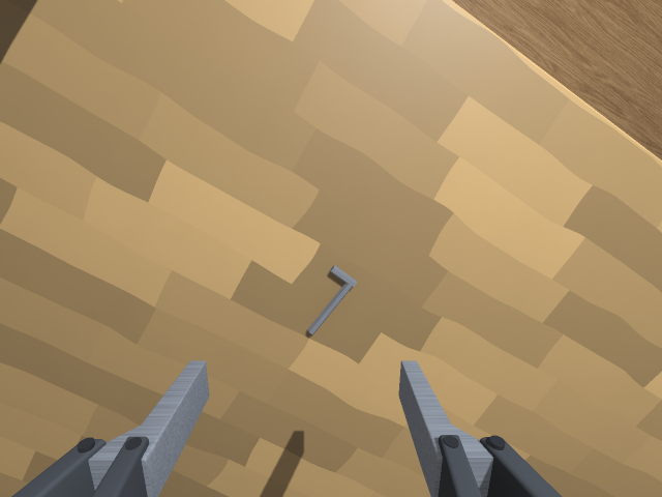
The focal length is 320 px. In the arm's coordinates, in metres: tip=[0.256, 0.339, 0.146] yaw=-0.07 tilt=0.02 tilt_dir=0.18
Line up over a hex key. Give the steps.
Hex key: at (336, 298)
Going straight down, the gripper lands at: (310, 295)
Offset right in the picture ~ 0.020 m
Offset up in the picture ~ -0.001 m
Picture right, in the arm's axes = (cos(yaw), sin(yaw)) = (cos(-0.07), sin(-0.07)) = (0.998, -0.070)
Picture up, in the arm's axes = (-sin(yaw), cos(yaw)) = (0.070, 0.998)
Move = offset right * picture right + offset up * picture up = 0.020 * (0.998, -0.070) + (-0.001) * (0.070, 0.998) = (0.020, -0.002) m
Target = tip + move = (0.256, 0.339) + (0.020, -0.002) = (0.276, 0.337) m
Distance to move = sqrt(0.020**2 + (-0.002)**2) = 0.02010 m
Already lined up (within 0.02 m)? 0.02010 >= 0.02, so no
